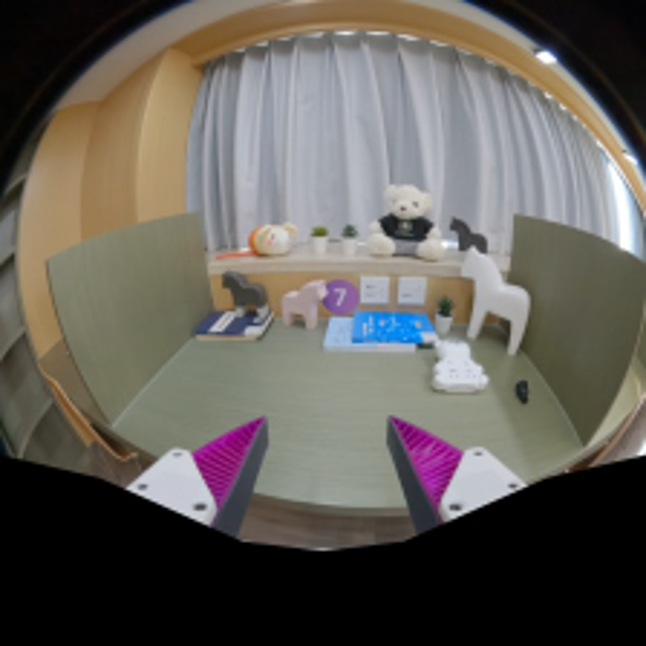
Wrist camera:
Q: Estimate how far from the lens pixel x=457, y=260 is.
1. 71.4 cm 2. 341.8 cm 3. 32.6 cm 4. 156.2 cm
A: 1
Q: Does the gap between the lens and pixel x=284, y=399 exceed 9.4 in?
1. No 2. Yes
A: 2
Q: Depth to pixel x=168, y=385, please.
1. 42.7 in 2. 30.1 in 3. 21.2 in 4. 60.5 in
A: 3
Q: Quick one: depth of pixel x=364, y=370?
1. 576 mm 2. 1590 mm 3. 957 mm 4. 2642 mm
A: 1
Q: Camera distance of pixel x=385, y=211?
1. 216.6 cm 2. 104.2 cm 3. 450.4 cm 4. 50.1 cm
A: 2
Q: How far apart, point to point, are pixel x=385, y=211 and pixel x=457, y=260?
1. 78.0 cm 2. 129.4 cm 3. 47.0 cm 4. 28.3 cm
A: 3
